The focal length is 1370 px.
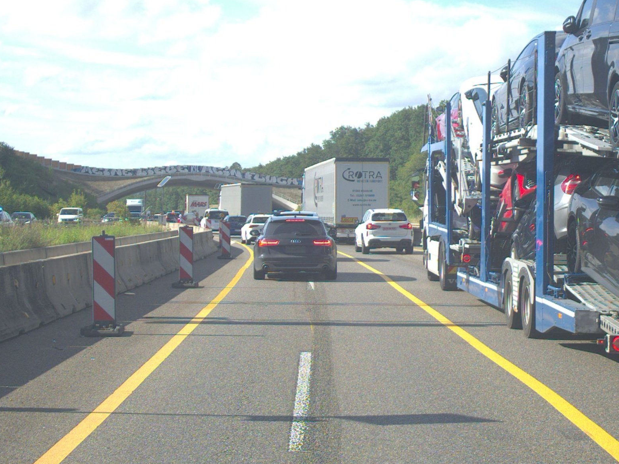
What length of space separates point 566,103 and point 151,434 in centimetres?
716

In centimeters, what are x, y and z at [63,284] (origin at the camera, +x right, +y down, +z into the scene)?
(-295, 63, 1653)

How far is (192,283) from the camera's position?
27.2 metres

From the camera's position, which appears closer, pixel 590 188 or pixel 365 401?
pixel 365 401

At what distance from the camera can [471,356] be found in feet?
47.0

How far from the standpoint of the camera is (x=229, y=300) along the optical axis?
23.2 metres

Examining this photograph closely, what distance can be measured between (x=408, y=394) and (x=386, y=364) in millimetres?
2232

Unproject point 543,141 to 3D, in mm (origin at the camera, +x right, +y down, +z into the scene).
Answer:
(2837, -1090, 16544)

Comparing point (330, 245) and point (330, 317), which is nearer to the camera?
point (330, 317)

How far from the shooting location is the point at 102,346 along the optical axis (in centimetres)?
1536

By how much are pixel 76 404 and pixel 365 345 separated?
529cm

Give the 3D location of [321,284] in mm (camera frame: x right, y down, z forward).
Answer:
(240, 1078, 28298)

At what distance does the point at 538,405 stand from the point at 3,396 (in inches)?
170

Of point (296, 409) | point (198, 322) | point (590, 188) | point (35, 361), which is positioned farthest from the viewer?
point (198, 322)

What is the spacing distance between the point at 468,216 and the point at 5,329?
11.7 meters

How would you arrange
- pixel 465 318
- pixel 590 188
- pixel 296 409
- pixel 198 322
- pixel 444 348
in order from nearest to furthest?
pixel 296 409 < pixel 444 348 < pixel 590 188 < pixel 198 322 < pixel 465 318

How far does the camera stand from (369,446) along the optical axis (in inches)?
347

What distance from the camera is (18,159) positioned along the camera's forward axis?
16.5 m

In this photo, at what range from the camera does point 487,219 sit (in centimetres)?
2421

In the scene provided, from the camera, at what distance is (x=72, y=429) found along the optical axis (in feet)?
31.3

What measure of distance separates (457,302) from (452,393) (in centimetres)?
1131

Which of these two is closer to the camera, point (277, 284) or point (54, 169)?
point (54, 169)

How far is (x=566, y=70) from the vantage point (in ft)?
48.2
